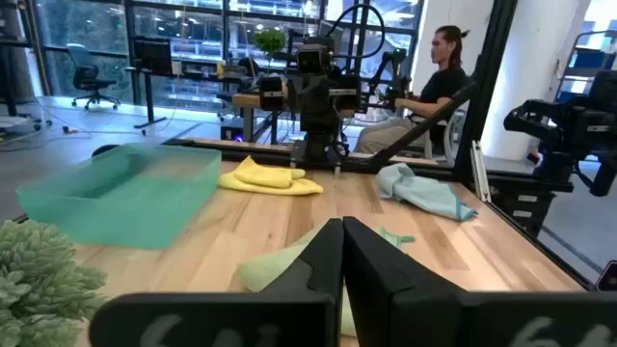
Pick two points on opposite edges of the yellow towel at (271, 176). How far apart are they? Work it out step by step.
Actual size ~ 15.9 cm
Opposite edges: (231, 171), (314, 182)
Size in the image = sqrt((314 - 231)**2 + (182 - 171)**2) = 84 px
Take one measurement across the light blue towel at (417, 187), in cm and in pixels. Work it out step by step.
Actual size ~ 16.1 cm
Opposite edges: (377, 176), (462, 201)
Size in the image = sqrt((462 - 377)**2 + (201 - 176)**2) = 89 px
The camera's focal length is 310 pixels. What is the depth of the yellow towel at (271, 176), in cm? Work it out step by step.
Distance from the camera = focal length * actual size / size in the image = 310 * 15.9 / 84 = 58.7 cm
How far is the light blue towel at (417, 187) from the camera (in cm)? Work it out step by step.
Distance from the camera = focal length * actual size / size in the image = 310 * 16.1 / 89 = 56.1 cm
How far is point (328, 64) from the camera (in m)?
0.578
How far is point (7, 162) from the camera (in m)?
2.288
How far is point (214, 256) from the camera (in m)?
0.380
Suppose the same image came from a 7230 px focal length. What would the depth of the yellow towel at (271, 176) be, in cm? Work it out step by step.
Distance from the camera = focal length * actual size / size in the image = 7230 * 15.9 / 84 = 1368.5 cm
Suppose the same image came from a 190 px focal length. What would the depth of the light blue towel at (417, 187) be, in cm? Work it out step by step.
Distance from the camera = focal length * actual size / size in the image = 190 * 16.1 / 89 = 34.4 cm
